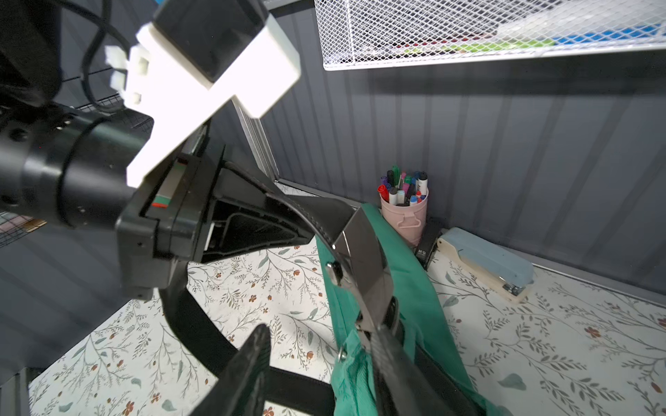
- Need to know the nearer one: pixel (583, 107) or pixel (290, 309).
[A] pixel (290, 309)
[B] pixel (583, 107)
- [B] pixel (583, 107)
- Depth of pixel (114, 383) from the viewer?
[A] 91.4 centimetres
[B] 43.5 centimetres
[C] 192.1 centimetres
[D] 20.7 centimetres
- [B] 43.5 centimetres
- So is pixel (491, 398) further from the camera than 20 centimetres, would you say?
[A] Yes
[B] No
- [A] Yes
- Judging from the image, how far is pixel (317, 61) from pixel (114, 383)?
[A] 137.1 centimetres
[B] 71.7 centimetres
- [B] 71.7 centimetres
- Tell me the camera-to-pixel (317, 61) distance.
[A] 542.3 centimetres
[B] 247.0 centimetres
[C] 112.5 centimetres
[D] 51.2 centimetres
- [D] 51.2 centimetres
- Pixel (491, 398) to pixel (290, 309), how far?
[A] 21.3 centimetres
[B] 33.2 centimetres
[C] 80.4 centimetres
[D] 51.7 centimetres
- [B] 33.2 centimetres
